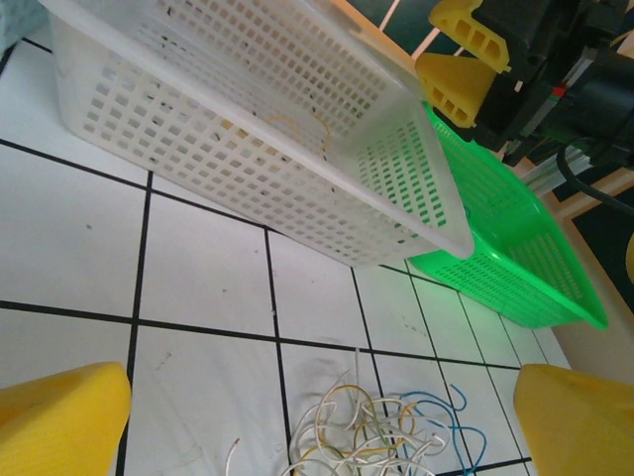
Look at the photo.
With sorted(objs, key=lambda o: o.x), would the light blue basket at (x=21, y=15) appear after or before a detection at the image's centre column?
A) after
B) before
=> B
In a left-to-right scan of the image, is the green basket at (x=522, y=272) met before or after the midpoint?
A) before
B) after
=> B
